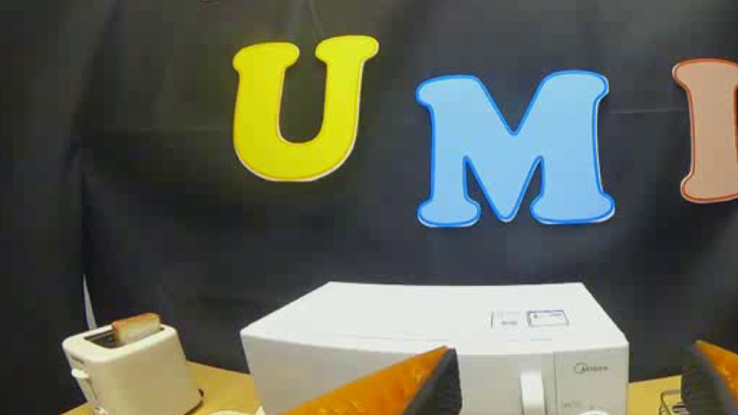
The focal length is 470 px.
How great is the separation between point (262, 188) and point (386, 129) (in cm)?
27.7

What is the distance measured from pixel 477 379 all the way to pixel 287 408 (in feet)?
0.67

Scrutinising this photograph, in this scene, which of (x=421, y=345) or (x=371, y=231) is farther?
(x=371, y=231)

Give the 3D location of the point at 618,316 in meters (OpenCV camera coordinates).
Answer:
(0.400, 0.223, 0.693)

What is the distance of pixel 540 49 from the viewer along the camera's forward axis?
0.74m

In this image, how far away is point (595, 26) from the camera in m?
0.71

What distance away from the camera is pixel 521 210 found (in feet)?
2.49

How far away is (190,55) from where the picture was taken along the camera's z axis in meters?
0.97

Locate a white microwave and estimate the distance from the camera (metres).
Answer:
(488, 412), 0.394 metres

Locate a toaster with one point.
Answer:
[127, 378]

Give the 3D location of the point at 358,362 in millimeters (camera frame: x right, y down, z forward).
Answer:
(-21, 161, 420)

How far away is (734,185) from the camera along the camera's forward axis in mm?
616

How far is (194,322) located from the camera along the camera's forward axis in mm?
938

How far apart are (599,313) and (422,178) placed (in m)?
0.44

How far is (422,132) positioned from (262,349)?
0.52 meters

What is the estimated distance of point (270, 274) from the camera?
0.90 m

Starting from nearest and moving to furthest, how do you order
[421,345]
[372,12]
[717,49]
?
[421,345], [717,49], [372,12]

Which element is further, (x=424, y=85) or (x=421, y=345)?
(x=424, y=85)

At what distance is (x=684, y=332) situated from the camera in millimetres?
647
